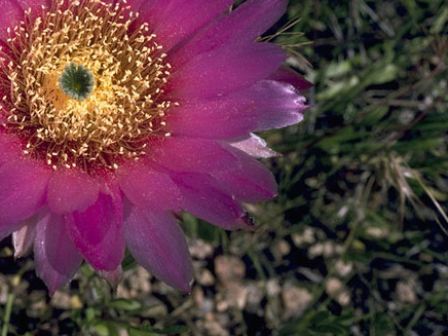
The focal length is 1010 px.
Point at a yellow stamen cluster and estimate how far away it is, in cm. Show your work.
Pixel: (111, 95)
Edge pixels: (31, 12), (138, 156)
Span in pixels = sqrt((138 - 31)**2 + (156 - 12)**2) = 179 px
Real span ~ 3.5 cm
Distance = focal length * real span / span in pixels = 1010 * 3.5 / 179 = 19.7 cm
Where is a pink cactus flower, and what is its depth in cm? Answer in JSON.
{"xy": [85, 75], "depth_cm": 18.7}
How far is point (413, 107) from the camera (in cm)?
24.7
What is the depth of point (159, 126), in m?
0.19
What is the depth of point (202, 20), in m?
0.18
